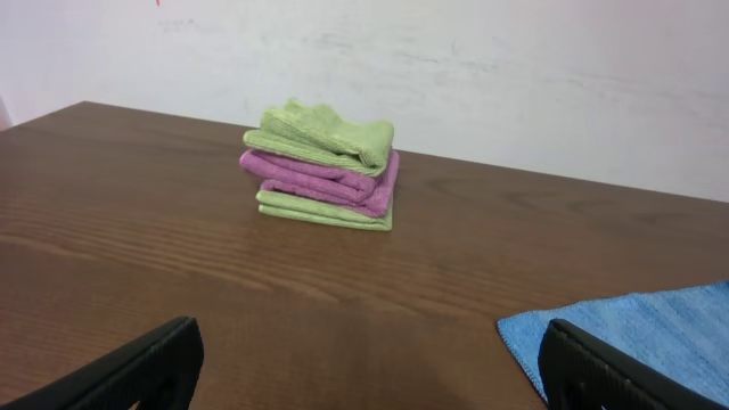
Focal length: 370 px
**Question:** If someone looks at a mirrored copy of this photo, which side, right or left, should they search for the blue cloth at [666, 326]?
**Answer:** left

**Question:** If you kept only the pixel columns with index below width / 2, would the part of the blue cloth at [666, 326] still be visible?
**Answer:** no

